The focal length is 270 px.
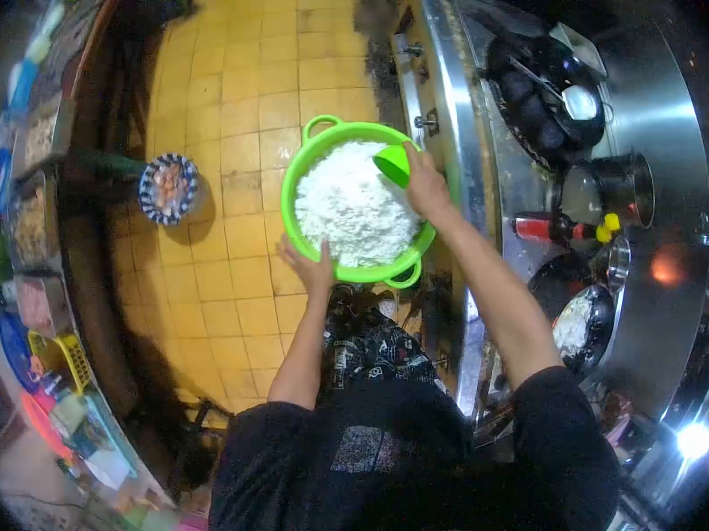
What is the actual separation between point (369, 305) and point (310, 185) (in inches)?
30.84

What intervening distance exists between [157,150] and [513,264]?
61.23 inches

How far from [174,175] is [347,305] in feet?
2.979

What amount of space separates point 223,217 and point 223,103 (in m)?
0.572

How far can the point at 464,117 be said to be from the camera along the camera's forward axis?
0.516 meters

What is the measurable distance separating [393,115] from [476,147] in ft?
2.605

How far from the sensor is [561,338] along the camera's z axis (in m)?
0.617

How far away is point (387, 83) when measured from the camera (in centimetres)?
109.3

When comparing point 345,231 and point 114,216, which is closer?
point 345,231

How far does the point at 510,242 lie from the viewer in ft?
2.055

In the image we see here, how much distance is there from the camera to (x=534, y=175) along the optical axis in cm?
59.7

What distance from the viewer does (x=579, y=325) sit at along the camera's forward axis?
61.7 cm

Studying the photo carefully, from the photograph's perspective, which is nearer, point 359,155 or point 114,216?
point 359,155

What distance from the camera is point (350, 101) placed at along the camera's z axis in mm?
1136

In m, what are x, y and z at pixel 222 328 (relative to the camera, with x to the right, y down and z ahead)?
(-0.674, 0.328, 1.258)

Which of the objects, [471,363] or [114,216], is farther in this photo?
[114,216]

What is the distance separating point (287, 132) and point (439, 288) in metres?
0.951

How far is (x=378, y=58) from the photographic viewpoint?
3.497ft

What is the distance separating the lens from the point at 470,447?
0.341m

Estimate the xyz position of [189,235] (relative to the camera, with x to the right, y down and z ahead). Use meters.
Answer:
(-0.790, -0.141, 1.135)

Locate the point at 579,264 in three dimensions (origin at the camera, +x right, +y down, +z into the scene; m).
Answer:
(0.713, 0.000, 0.642)
